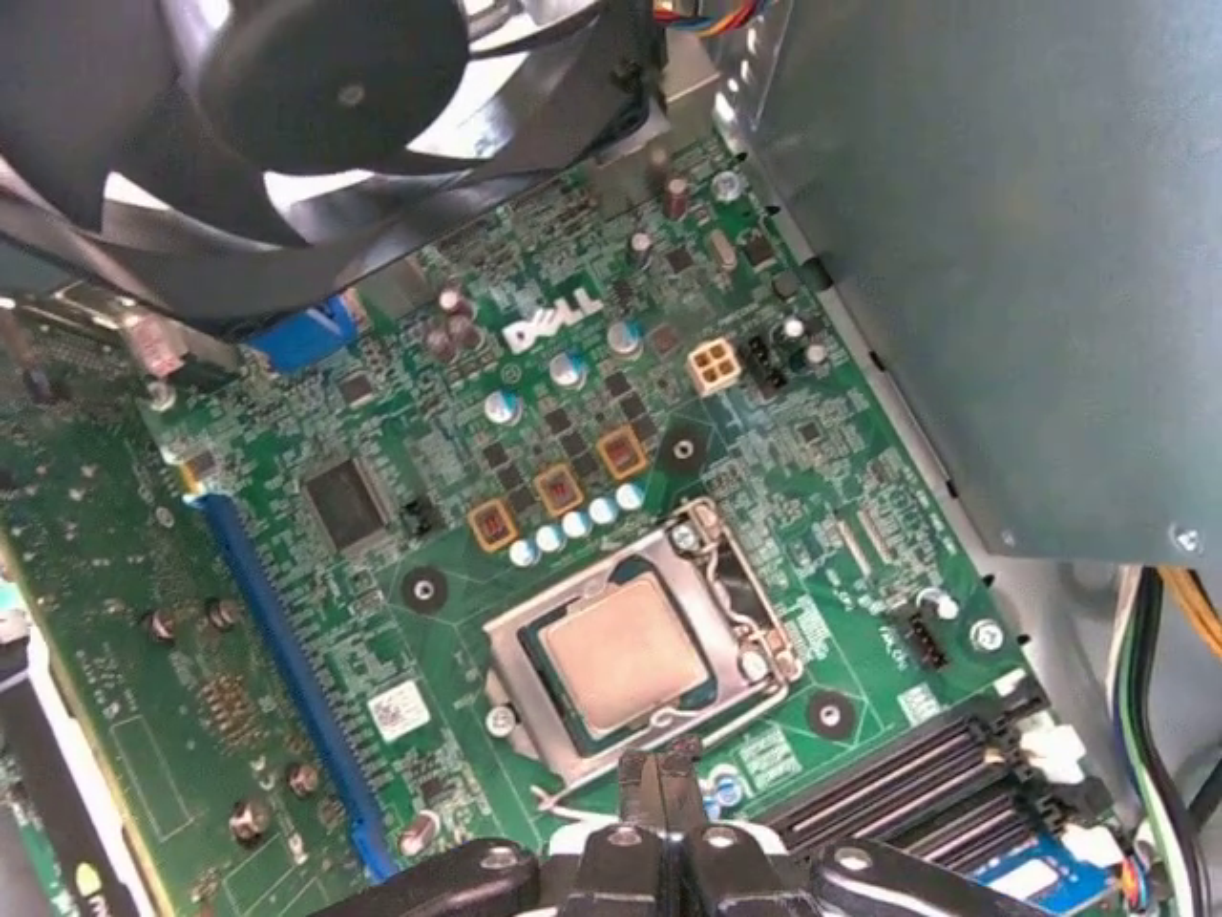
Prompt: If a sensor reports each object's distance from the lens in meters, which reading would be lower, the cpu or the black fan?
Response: The black fan

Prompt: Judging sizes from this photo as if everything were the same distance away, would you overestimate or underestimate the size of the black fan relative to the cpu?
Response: Overestimate

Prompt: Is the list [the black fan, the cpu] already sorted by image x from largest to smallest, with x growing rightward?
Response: No

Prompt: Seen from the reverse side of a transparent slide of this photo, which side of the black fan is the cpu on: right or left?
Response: Left

